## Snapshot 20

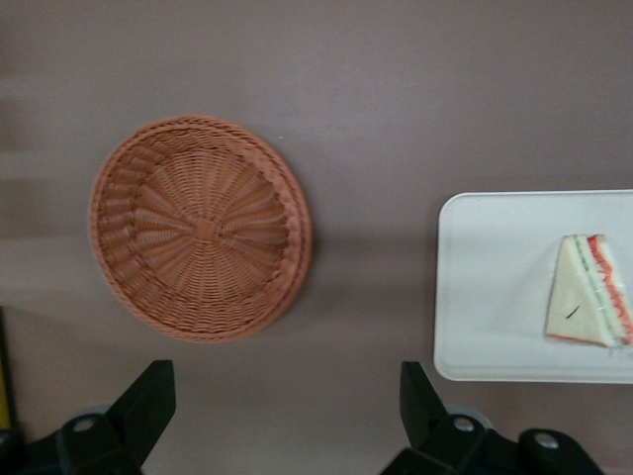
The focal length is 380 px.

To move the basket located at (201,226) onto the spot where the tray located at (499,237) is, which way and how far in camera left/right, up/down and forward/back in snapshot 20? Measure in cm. right: 40.2, down: 1.5, back: 2.3
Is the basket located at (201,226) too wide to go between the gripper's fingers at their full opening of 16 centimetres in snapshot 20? Yep
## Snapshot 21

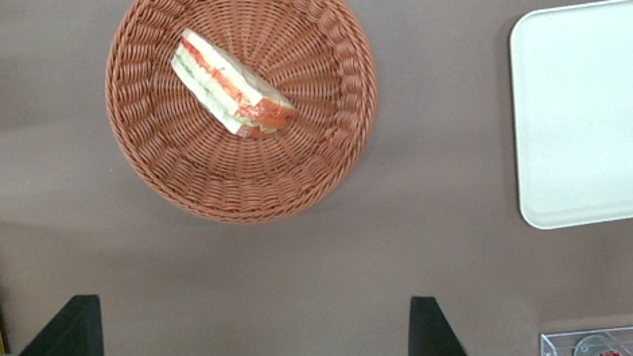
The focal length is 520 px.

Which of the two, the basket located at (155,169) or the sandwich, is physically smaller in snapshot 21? sandwich
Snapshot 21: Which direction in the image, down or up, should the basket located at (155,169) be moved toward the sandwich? up
